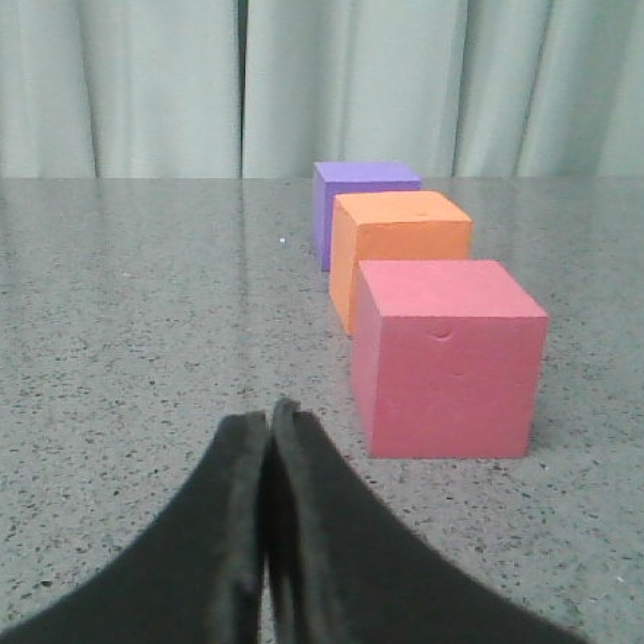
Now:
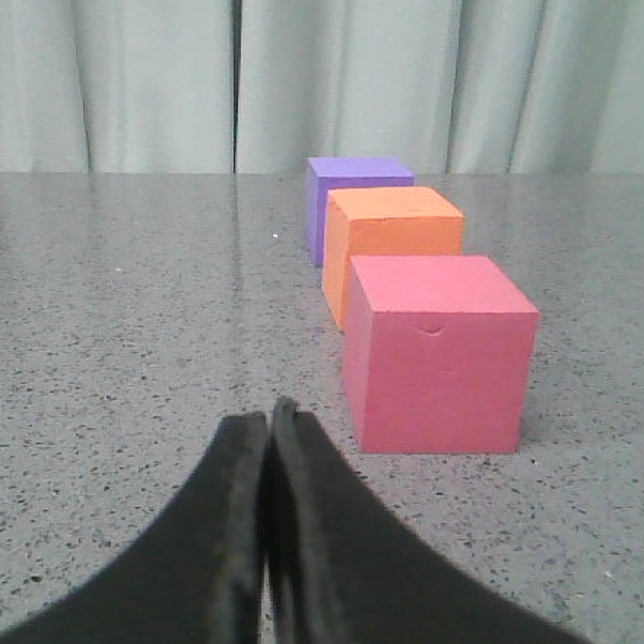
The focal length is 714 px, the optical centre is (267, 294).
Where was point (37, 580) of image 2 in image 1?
[47, 585]
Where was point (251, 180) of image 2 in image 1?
[258, 184]
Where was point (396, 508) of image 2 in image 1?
[406, 513]
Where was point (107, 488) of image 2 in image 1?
[116, 493]
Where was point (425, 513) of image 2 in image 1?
[435, 517]
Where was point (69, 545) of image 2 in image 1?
[79, 550]
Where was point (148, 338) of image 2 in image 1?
[156, 342]
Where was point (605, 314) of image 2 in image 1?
[614, 318]
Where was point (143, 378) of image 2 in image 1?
[152, 383]
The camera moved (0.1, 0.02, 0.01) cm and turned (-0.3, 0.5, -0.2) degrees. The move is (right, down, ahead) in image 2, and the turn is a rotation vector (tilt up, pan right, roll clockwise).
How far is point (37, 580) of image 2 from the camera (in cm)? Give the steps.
Same point in image 1: (47, 585)
Lens distortion: small
Without the rotation = (47, 585) rotated by (0.3, -0.5, 0.2) degrees = (40, 581)
Parallax in x = 40 − 37 = 3 px, too small to triangulate
Depth by eye ≈ 21.4 cm
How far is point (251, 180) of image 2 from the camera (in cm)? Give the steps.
Same point in image 1: (258, 184)
Lens distortion: small
Without the rotation = (258, 184) rotated by (0.3, -0.5, 0.2) degrees = (252, 180)
Parallax in x = 252 − 251 = 1 px, too small to triangulate
Depth by eye ≈ 68.8 cm
